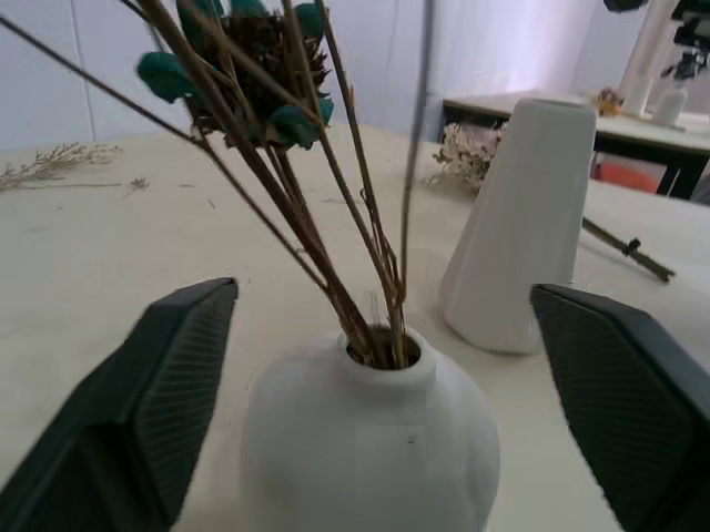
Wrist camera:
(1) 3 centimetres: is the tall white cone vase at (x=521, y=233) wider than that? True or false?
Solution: true
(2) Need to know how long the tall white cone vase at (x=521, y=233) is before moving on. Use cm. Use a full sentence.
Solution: The overall length of the tall white cone vase at (x=521, y=233) works out to 13.9 centimetres.
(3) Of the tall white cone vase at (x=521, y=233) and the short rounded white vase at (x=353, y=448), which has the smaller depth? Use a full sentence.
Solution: Between the tall white cone vase at (x=521, y=233) and the short rounded white vase at (x=353, y=448), the one more in the foreground is the short rounded white vase.
